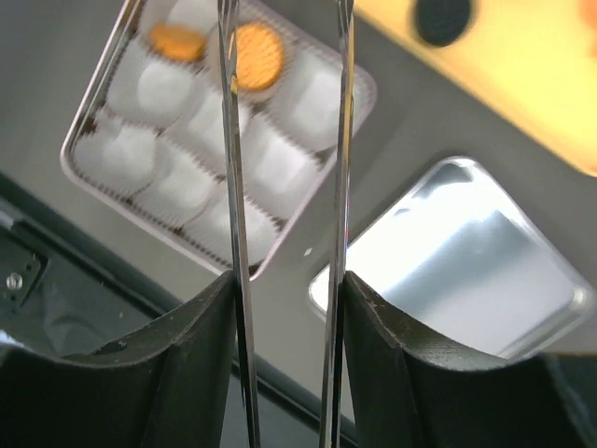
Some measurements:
**Sideways bump of the orange cookie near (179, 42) with the gripper: leading edge is left or right, camera view?**
left

**Sideways bump of the orange cookie with the gripper: leading edge is left or right, camera view?**
left

